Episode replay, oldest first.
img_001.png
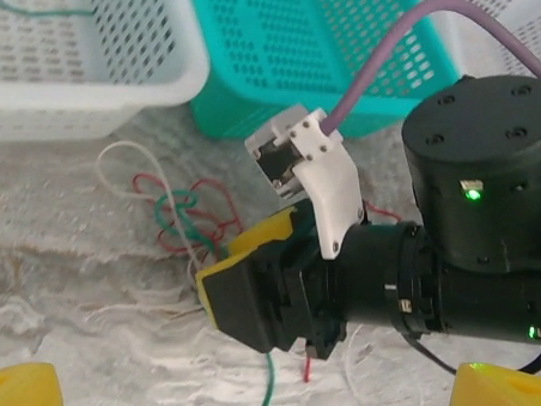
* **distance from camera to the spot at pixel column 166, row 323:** 32 cm
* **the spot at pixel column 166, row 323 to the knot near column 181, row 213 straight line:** 9 cm
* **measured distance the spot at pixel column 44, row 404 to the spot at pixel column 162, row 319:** 24 cm
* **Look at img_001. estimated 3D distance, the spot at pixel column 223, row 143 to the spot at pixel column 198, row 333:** 17 cm
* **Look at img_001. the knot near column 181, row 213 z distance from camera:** 36 cm
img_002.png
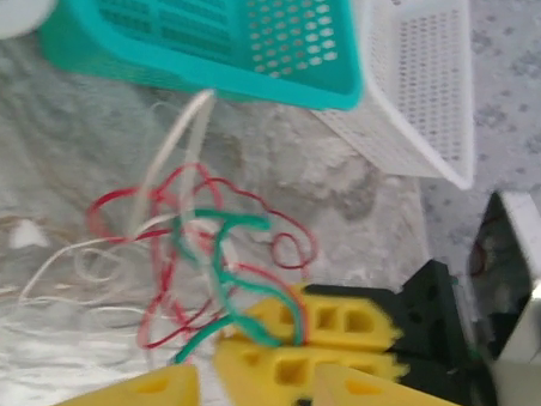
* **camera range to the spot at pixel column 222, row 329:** 17 cm
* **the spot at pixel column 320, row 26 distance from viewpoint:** 41 cm
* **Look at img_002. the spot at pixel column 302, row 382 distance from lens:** 16 cm
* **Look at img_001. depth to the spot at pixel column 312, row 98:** 33 cm
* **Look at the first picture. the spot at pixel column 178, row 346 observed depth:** 31 cm
